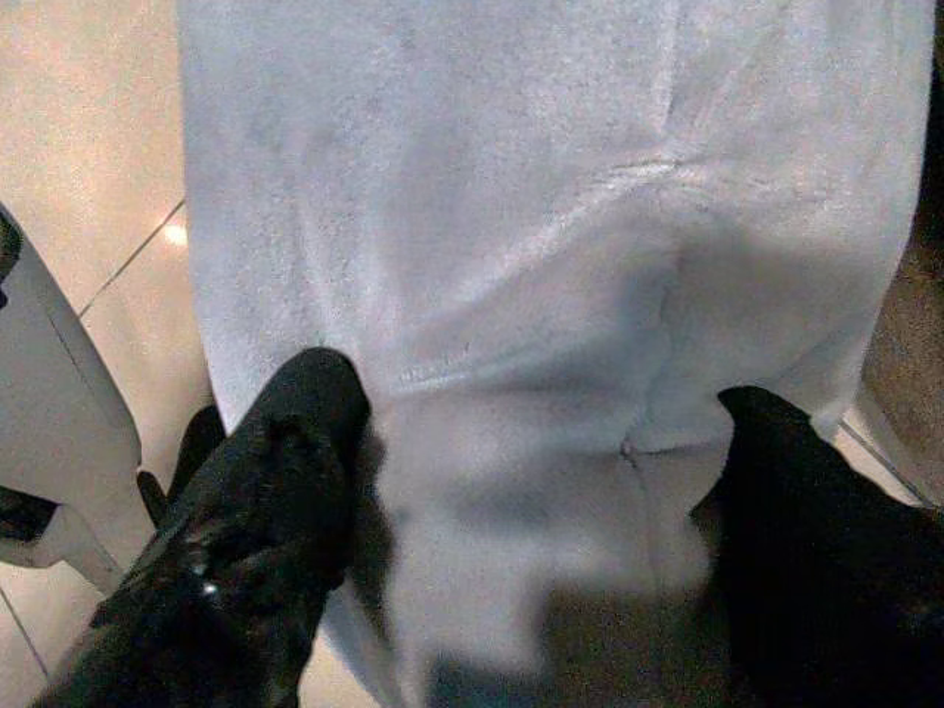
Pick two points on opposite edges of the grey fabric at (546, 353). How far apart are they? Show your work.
True span ≈ 11.3 cm
Edges: (207, 353), (862, 353)
Span in pixels = 862 − 207 = 655 px
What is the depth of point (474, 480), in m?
0.072
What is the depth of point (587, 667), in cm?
6.7
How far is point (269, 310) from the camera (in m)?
0.098
